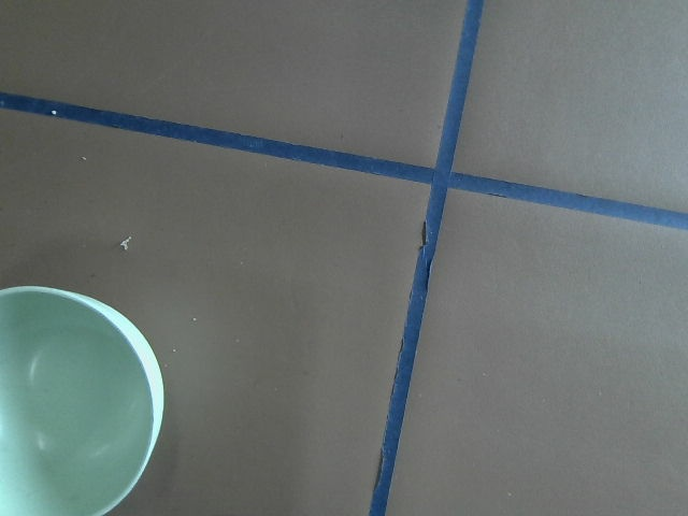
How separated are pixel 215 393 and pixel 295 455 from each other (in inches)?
2.55

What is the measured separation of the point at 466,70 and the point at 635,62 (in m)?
0.104

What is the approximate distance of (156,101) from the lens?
1.030 feet

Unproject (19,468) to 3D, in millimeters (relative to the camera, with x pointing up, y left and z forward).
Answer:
(-128, 197, 299)

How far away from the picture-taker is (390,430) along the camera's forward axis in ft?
1.043

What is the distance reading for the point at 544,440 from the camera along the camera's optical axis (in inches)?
12.41

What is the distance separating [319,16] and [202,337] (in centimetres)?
21.5

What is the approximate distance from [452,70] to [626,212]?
13.9cm

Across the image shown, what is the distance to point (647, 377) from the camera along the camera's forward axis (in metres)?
0.312

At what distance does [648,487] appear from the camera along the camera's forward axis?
0.315m

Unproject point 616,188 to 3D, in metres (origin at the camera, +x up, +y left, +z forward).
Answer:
(0.042, -0.168, 0.308)

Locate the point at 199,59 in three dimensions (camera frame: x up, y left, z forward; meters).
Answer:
(0.124, 0.092, 0.312)

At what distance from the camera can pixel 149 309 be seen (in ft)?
1.049

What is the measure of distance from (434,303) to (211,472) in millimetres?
181

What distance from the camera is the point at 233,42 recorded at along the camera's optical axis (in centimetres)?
31.1

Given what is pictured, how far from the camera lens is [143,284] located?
1.047ft

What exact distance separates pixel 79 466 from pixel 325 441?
15.2 cm

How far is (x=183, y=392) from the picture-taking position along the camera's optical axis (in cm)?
32.1
